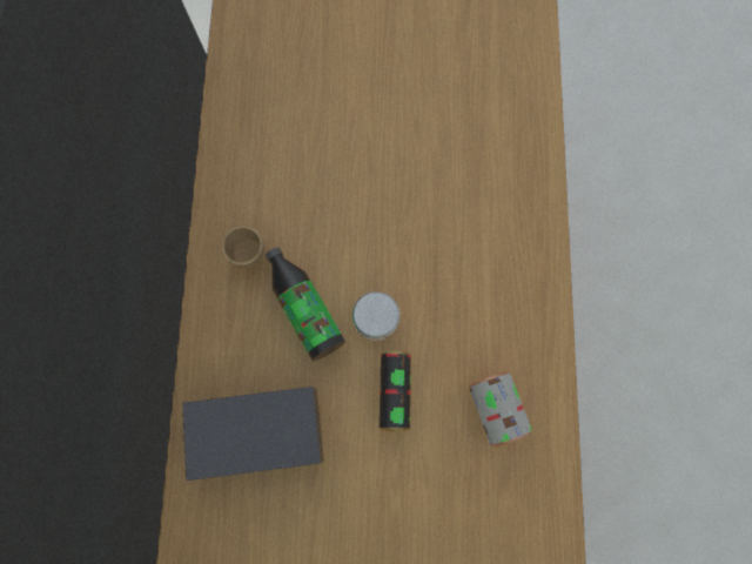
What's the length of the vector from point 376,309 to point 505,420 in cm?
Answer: 28.8cm
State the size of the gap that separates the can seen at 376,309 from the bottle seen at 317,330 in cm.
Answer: 2.7cm
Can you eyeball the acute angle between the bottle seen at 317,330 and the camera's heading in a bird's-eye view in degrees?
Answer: 29 deg
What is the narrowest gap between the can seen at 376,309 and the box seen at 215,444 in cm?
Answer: 12.3cm
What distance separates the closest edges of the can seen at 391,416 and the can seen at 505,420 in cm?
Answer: 10.0cm
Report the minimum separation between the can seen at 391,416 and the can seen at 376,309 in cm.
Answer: 2.5cm
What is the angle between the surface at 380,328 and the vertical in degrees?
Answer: 89 deg
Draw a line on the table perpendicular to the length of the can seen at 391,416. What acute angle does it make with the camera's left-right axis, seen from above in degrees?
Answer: 2 deg
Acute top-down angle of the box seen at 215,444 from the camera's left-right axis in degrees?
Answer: 7 deg
